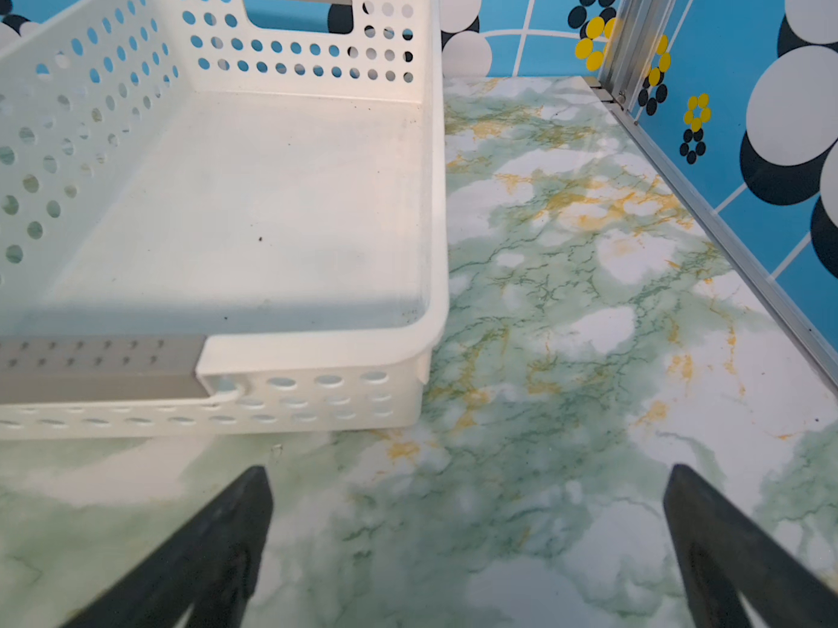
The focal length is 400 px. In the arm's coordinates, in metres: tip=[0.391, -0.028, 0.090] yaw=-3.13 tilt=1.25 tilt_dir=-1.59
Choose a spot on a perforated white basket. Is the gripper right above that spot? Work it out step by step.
Perforated white basket: pixel (10, 174)
Spot straight below the gripper: (437, 560)
Offset right in the image ≈ -0.202 m
Offset up in the image ≈ 0.121 m
Image right, in the arm's axes = (cos(yaw), sin(yaw)) = (cos(-3.13), sin(-3.13)) = (-1.000, -0.012)
Image up, in the arm's axes = (-sin(yaw), cos(yaw)) = (0.012, -1.000)
Move = offset right × image right + offset up × image up = -0.202 × (-1.000, -0.012) + 0.121 × (0.012, -1.000) = (0.203, -0.119) m
Goal = tip + move = (0.391, -0.028) + (0.203, -0.119) = (0.594, -0.147) m
Length of the move = √(0.203² + (-0.119)²) = 0.235 m
Lined up (within 0.02 m)? 0.235 ≥ 0.02, so no
